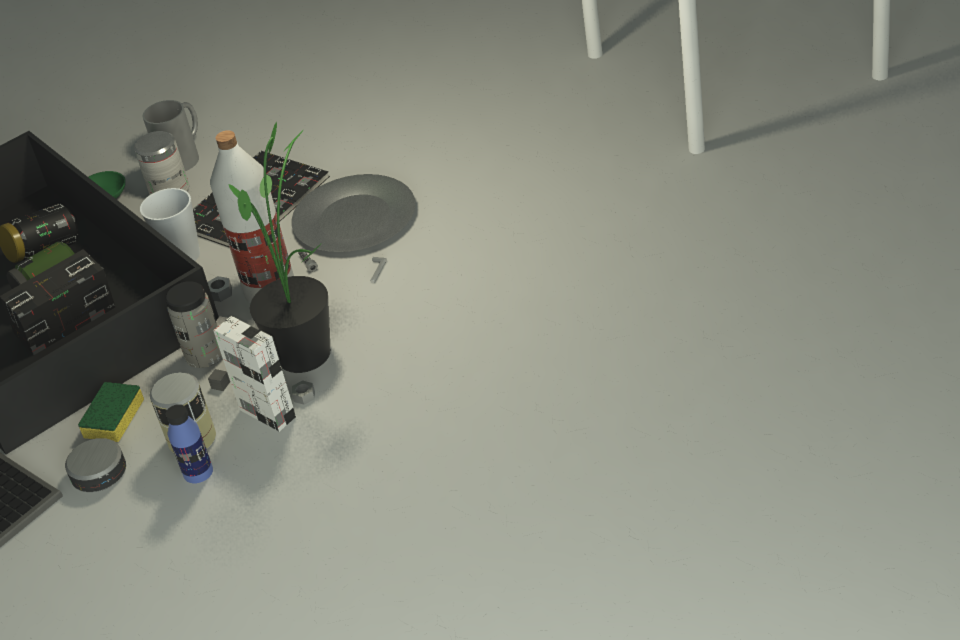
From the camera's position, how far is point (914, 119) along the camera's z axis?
2805 millimetres

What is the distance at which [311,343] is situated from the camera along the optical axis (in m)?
2.491

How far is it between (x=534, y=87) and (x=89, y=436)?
1.091 meters

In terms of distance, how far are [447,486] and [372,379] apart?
10.58 inches

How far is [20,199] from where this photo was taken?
2.999 meters

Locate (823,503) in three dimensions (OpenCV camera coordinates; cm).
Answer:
(46.3, 24.7, 218.6)

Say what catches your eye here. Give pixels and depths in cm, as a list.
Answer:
- bottle [238, 230]: 256.7 cm
- nut [220, 288]: 268.9 cm

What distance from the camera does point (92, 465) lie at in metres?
2.391

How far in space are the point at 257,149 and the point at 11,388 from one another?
77.5 centimetres

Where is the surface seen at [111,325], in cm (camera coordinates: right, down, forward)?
(-57.0, 0.9, 250.9)

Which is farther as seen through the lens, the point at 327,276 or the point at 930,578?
the point at 327,276

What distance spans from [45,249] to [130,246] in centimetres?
14.6

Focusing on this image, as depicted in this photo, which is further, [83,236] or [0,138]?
[0,138]

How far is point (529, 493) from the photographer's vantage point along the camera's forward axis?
227.5cm

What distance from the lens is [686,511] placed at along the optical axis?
221.0cm

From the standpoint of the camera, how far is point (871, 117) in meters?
2.827

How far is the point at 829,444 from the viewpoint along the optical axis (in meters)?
2.265

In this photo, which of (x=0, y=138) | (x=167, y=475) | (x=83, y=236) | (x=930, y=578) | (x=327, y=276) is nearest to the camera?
(x=930, y=578)
